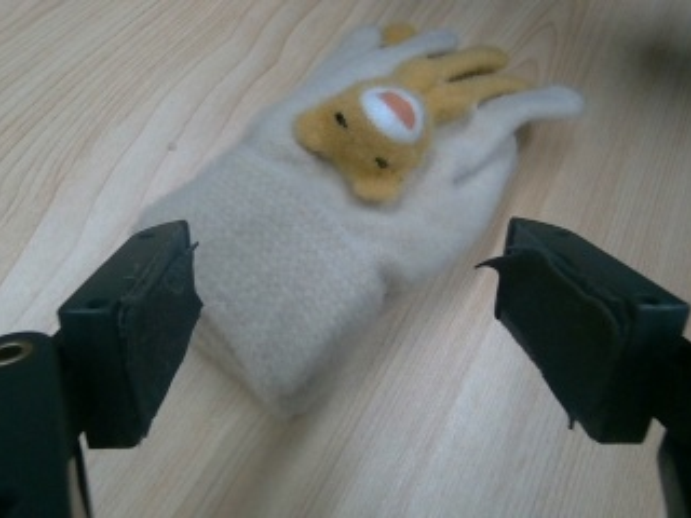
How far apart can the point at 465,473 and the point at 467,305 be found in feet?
0.206

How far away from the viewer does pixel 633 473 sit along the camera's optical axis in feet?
0.580

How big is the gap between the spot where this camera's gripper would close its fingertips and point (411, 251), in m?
0.056

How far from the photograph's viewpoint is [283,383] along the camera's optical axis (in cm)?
14.2

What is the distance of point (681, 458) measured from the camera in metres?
0.067

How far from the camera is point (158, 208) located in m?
0.145

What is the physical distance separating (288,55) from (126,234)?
123mm

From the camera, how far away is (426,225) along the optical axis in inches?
6.44

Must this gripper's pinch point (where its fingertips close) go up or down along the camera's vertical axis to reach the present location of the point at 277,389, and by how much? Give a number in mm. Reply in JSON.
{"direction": "down", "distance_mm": 45}

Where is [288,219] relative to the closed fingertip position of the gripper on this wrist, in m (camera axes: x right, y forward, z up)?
(-0.016, 0.038, 0.008)

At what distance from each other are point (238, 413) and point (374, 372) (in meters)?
0.051

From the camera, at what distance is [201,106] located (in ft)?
0.689

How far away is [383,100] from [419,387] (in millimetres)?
102

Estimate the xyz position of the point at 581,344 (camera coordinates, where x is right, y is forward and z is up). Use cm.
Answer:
(3.8, 7.8, -1.4)

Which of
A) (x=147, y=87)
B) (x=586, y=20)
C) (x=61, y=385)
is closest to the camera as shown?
(x=61, y=385)

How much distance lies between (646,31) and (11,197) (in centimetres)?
35.9

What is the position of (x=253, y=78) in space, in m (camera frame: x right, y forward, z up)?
(-0.044, 0.223, 0.087)

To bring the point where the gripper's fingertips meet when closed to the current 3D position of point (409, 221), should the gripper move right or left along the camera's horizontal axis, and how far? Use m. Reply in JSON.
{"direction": "right", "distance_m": 0.024}

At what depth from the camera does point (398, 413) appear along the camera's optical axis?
0.552ft

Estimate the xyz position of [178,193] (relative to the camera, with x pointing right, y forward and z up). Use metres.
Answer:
(-0.054, 0.149, 0.021)

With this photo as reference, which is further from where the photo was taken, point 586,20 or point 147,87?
point 586,20

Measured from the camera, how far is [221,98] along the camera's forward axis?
214mm

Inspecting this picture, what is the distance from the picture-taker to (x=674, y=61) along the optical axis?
0.953 ft

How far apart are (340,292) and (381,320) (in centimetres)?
4.2

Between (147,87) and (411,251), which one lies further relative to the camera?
(147,87)

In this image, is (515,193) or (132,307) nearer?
(132,307)

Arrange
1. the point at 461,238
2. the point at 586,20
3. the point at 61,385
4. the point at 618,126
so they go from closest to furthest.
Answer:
the point at 61,385, the point at 461,238, the point at 618,126, the point at 586,20
